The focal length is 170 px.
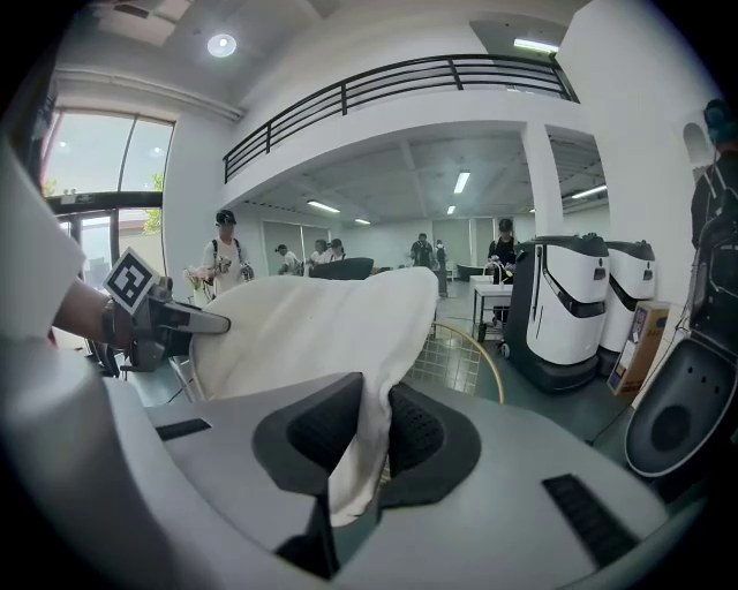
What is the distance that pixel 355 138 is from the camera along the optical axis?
1660 mm

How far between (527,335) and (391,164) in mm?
3179

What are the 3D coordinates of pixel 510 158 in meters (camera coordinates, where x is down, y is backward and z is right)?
(-2.245, -2.075, 2.359)

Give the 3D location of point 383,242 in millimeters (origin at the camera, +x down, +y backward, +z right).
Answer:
(-1816, -6512, 451)

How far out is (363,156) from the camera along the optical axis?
2391 millimetres

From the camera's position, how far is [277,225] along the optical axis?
4583 millimetres

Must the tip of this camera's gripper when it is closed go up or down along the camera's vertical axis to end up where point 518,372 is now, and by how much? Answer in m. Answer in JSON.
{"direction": "down", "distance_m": 0.607}

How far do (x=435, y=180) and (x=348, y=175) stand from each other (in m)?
1.892

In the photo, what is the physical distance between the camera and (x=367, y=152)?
7.533ft

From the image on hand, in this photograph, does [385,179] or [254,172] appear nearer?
[254,172]

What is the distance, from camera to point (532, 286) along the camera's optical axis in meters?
1.025

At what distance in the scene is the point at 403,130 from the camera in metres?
1.492

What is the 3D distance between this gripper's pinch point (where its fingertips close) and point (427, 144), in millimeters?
3056

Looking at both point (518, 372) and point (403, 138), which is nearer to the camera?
point (518, 372)

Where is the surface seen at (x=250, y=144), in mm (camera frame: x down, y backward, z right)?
(-2847, -2408, -2358)

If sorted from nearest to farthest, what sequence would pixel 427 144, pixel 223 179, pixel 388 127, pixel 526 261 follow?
pixel 526 261
pixel 388 127
pixel 427 144
pixel 223 179

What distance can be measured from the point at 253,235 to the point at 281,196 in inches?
49.82

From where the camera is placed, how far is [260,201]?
144.34 inches

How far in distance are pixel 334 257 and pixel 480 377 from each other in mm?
2456

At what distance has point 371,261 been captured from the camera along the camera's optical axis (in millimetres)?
989

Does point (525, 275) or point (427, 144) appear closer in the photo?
point (525, 275)

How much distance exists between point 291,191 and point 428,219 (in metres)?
4.327

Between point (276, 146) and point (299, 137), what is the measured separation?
32.13 inches

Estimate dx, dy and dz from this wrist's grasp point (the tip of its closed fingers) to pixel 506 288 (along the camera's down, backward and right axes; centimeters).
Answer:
(-7.1, -170.8, 164.6)

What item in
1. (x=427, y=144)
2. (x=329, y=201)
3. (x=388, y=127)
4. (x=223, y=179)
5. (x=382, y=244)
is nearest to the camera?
(x=388, y=127)

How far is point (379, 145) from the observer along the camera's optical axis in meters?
2.109

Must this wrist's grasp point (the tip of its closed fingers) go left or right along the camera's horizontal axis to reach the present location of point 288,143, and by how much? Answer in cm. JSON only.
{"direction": "left", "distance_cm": 118.9}
